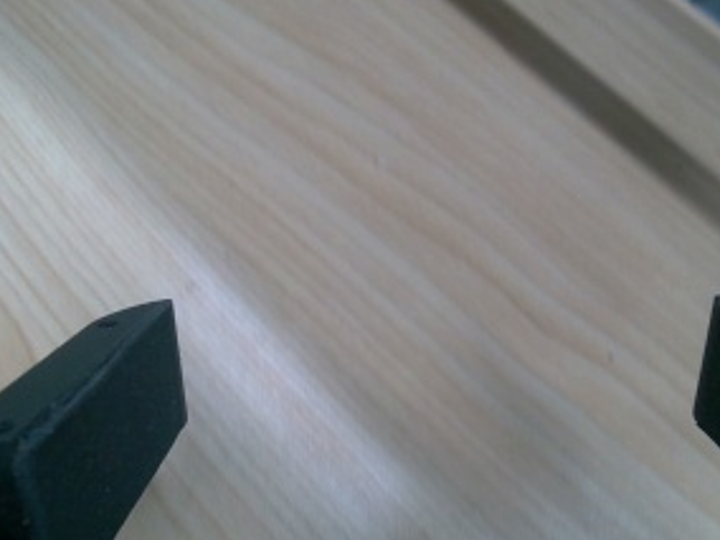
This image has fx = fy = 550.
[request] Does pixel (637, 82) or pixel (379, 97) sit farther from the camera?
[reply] Pixel (637, 82) is the more distant one.
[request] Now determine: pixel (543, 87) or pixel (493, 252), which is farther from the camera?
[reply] Looks like pixel (543, 87).
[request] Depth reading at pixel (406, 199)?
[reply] Estimated at 150 millimeters.
